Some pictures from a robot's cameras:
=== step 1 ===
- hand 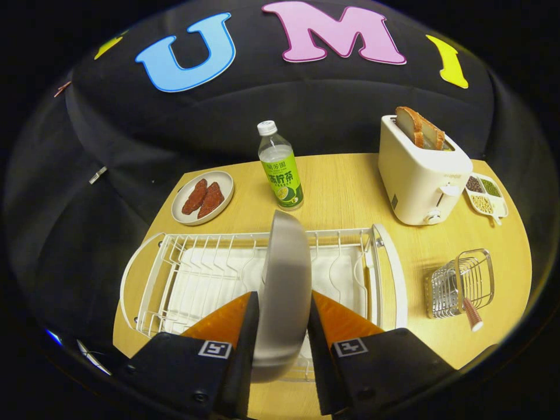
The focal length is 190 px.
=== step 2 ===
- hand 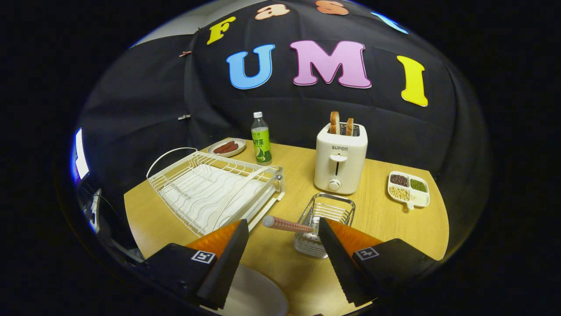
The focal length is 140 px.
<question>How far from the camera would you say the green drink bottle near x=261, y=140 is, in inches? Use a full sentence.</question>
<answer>Relative to the camera, the green drink bottle near x=261, y=140 sits at a depth of 18.2 inches.</answer>
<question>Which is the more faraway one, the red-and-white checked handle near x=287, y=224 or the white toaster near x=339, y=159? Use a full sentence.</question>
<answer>Between the white toaster near x=339, y=159 and the red-and-white checked handle near x=287, y=224, the one that lies farther from the camera is the white toaster.</answer>
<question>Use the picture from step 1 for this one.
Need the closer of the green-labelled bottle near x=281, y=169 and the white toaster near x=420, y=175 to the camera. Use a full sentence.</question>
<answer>From the camera's viewpoint, the closer of the green-labelled bottle near x=281, y=169 and the white toaster near x=420, y=175 is the white toaster.</answer>
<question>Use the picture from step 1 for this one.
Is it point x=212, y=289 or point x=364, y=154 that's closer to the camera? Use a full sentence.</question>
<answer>Comparing point x=212, y=289 and point x=364, y=154, the smaller distance from the camera belongs to point x=212, y=289.</answer>
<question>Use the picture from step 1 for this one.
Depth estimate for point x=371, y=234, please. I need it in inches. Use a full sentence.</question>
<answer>Measured from the camera, point x=371, y=234 is 9.5 inches away.</answer>
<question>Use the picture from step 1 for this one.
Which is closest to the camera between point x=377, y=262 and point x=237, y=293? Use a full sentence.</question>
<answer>Depth-wise, of point x=377, y=262 and point x=237, y=293, the nearer is point x=377, y=262.</answer>
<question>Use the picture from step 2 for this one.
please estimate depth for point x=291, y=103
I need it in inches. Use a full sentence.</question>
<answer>The camera is separated from point x=291, y=103 by 24.4 inches.</answer>
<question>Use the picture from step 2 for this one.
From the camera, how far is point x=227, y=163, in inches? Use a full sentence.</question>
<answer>In camera coordinates, point x=227, y=163 has a depth of 20.3 inches.</answer>
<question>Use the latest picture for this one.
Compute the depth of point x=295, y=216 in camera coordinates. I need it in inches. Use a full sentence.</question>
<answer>From the lens, point x=295, y=216 is about 12.0 inches away.</answer>
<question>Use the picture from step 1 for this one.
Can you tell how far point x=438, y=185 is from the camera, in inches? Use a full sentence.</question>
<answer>Measured from the camera, point x=438, y=185 is 8.2 inches away.</answer>
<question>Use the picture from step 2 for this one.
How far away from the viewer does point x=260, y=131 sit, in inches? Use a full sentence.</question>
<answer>Point x=260, y=131 appears at a camera distance of 17.6 inches.</answer>
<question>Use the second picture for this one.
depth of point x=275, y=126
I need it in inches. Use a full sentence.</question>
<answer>From where the picture was taken, point x=275, y=126 is about 28.2 inches away.</answer>
